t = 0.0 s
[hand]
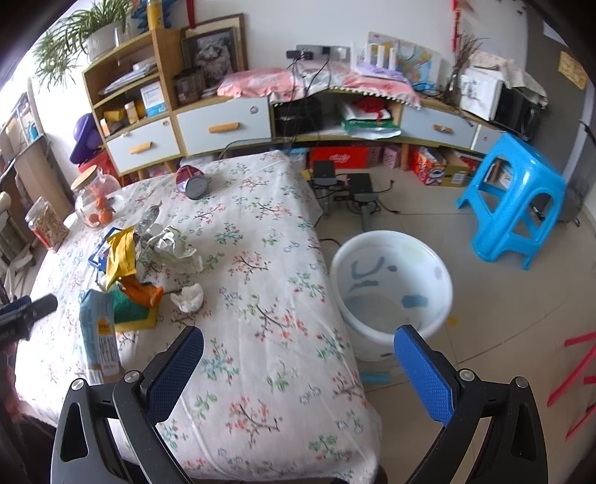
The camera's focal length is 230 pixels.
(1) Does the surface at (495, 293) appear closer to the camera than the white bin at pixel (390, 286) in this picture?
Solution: Nope.
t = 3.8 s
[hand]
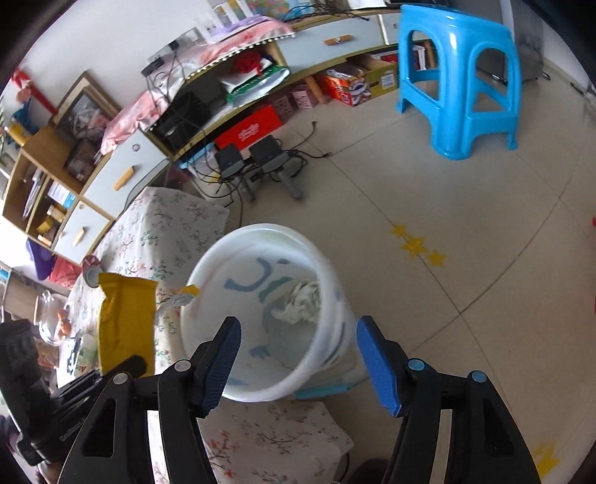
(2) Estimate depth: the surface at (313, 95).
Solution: 80 cm.
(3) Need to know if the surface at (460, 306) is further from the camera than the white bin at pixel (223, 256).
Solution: Yep.
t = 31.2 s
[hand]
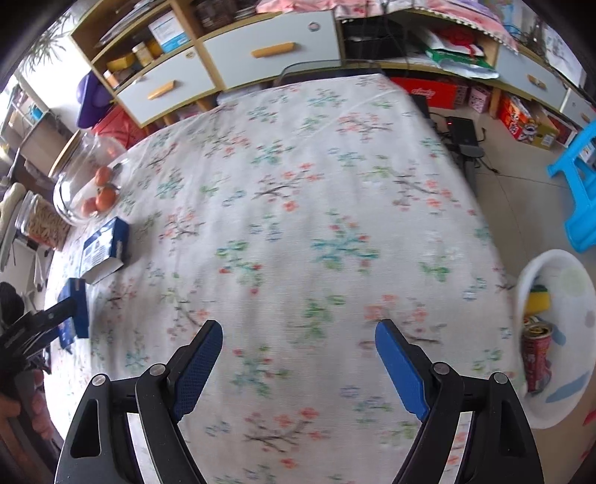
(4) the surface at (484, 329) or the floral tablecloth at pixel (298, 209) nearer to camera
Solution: The surface at (484, 329).
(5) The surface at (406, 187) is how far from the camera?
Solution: 17 cm.
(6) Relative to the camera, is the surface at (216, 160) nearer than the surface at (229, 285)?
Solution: Nope.
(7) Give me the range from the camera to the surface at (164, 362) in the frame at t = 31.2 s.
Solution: 16 cm.
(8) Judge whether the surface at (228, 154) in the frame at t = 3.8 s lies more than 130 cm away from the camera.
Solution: Nope.
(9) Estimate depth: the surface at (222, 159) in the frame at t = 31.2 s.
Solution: 23 cm.
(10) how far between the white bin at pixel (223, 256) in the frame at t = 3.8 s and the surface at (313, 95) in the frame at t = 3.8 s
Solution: 90 cm.
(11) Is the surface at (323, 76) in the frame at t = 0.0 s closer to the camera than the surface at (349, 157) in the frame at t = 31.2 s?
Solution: Nope.
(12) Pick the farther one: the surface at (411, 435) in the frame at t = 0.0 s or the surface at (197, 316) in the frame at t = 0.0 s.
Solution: The surface at (411, 435) in the frame at t = 0.0 s.
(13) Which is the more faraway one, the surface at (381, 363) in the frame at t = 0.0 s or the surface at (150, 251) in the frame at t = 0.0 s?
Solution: The surface at (381, 363) in the frame at t = 0.0 s.
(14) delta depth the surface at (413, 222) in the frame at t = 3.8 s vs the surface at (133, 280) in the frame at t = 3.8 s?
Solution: 32 cm.
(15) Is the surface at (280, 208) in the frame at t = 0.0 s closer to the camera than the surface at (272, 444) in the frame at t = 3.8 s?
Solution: Nope.
